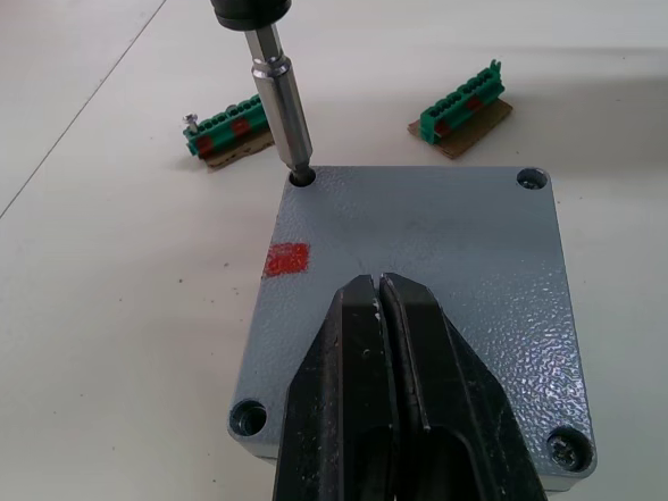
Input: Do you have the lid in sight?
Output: yes
